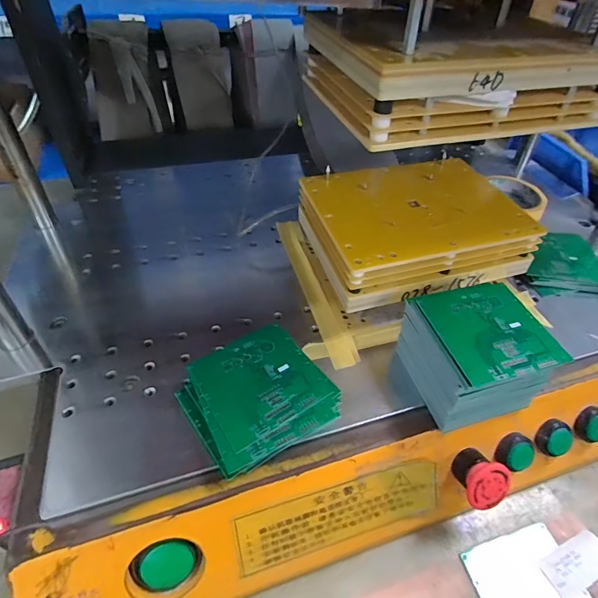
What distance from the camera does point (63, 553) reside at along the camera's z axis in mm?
277

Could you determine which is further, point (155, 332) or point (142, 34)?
point (142, 34)

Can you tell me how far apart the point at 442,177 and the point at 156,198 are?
36.2 cm

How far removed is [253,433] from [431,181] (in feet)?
0.99

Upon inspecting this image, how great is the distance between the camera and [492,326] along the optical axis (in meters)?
0.31

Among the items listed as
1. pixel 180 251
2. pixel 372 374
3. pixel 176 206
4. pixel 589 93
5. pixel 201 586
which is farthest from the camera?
pixel 176 206

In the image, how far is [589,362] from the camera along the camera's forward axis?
370mm

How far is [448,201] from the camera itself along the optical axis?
38.9 cm

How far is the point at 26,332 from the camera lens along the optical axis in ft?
1.25

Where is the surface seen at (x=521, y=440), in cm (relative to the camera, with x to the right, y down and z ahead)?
(18.6, 11.6, 34.8)

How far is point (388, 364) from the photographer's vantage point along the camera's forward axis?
37.7 cm

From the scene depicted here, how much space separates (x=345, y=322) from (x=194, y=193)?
0.29 metres

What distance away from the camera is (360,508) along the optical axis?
329 millimetres

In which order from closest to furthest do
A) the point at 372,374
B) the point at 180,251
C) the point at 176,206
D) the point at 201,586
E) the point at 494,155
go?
the point at 201,586
the point at 372,374
the point at 180,251
the point at 176,206
the point at 494,155

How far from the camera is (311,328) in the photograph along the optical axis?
397mm

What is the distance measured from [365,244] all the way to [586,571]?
309 mm

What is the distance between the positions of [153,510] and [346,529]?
14.3 cm

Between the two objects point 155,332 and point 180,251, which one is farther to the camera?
point 180,251

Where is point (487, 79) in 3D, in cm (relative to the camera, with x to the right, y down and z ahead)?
(11.4, -13.3, 23.2)

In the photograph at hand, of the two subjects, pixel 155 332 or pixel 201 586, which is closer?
pixel 201 586

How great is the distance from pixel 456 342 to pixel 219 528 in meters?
0.21

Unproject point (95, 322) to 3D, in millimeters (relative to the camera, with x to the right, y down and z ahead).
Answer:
(-191, 20, 400)

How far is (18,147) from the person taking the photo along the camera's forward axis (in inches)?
16.80
